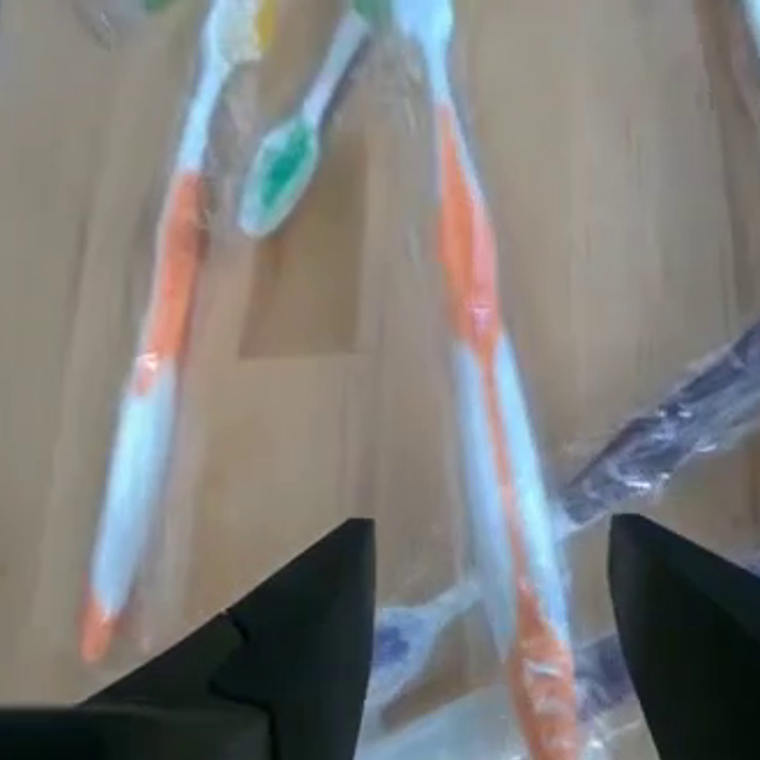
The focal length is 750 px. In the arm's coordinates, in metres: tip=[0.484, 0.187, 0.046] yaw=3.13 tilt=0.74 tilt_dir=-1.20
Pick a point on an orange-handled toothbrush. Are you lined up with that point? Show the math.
Orange-handled toothbrush: pixel (489, 438)
Where the gripper would land, going straight down: (534, 557)
Offset right in the picture ≈ -0.007 m
Offset up in the picture ≈ 0.021 m
Picture right, in the arm's axes = (cos(yaw), sin(yaw)) = (cos(3.13), sin(3.13)) = (-1.000, 0.012)
Picture up, in the arm's axes = (-sin(yaw), cos(yaw)) = (-0.012, -1.000)
Move = offset right * picture right + offset up * picture up = -0.007 * (-1.000, 0.012) + 0.021 * (-0.012, -1.000) = (0.007, -0.021) m
Target = tip + move = (0.484, 0.187) + (0.007, -0.021) = (0.491, 0.166) m
Distance to move = sqrt(0.007^2 + (-0.021)^2) = 0.022 m
Lined up (within 0.02 m)? 0.022 >= 0.02, so no
